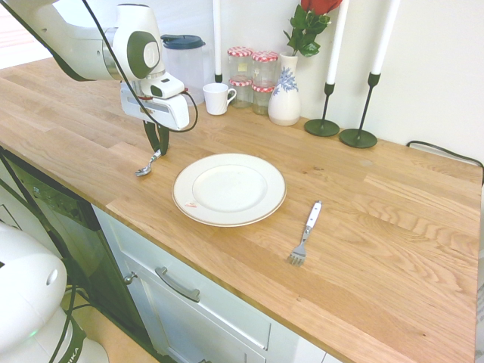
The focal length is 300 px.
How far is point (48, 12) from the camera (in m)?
0.46
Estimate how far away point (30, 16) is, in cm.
42.8
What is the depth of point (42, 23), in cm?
45.8
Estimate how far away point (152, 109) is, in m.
0.71
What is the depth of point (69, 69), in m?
0.56
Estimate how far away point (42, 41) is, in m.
0.49
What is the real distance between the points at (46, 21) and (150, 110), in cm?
27.3
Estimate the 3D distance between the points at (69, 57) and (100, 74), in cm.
5.5
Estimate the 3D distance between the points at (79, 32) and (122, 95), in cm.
20.9
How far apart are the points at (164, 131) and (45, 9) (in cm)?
33.3
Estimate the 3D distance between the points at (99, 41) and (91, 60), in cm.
3.6
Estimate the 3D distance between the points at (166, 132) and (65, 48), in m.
0.28
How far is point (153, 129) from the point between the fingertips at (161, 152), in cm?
6.5
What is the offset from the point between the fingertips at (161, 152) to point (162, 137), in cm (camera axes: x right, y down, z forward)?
1.8, -3.3, -5.4
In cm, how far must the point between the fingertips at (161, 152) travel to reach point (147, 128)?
7.2
